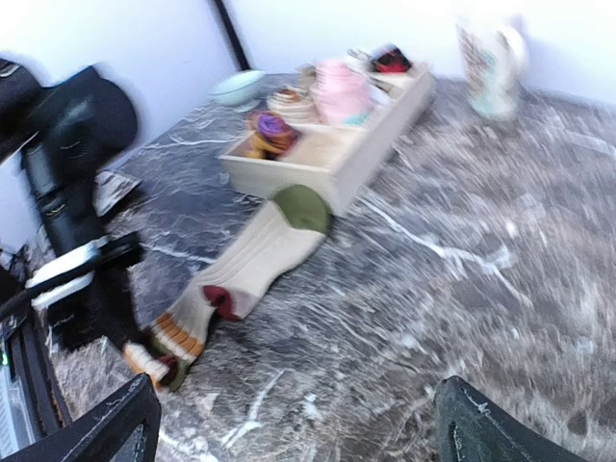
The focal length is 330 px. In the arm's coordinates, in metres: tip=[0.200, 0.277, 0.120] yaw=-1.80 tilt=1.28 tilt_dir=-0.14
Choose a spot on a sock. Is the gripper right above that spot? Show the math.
Sock: pixel (287, 228)
Going straight down, the gripper lands at: (353, 450)
Offset right in the image: about -0.045 m
Offset up in the image: about 0.207 m
Image right, in the arm's axes = (cos(yaw), sin(yaw)) = (cos(-1.80), sin(-1.80)) = (-0.227, -0.974)
Image up, in the arm's axes = (-sin(yaw), cos(yaw)) = (0.974, -0.227)
Move = offset right * image right + offset up * image up = -0.045 * (-0.227, -0.974) + 0.207 * (0.974, -0.227) = (0.212, -0.003) m
Target = tip + move = (0.200, 0.277) + (0.212, -0.003) = (0.412, 0.274) m
Distance to move = sqrt(0.212^2 + (-0.003)^2) = 0.212 m
Lined up (within 0.02 m)? 0.212 >= 0.02, so no
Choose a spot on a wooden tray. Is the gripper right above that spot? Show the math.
Wooden tray: pixel (330, 146)
Going straight down, the gripper lands at: (353, 450)
Offset right in the image: about 0.013 m (measured parallel to the ground, though from here the point appears left of the landing spot)
Offset up in the image: about 0.298 m
Image right, in the arm's axes = (cos(yaw), sin(yaw)) = (cos(-1.80), sin(-1.80)) = (-0.227, -0.974)
Image up, in the arm's axes = (-sin(yaw), cos(yaw)) = (0.974, -0.227)
Move = offset right * image right + offset up * image up = 0.013 * (-0.227, -0.974) + 0.298 * (0.974, -0.227) = (0.287, -0.080) m
Target = tip + move = (0.200, 0.277) + (0.287, -0.080) = (0.487, 0.197) m
Distance to move = sqrt(0.287^2 + (-0.080)^2) = 0.298 m
Lined up (within 0.02 m)? 0.298 >= 0.02, so no
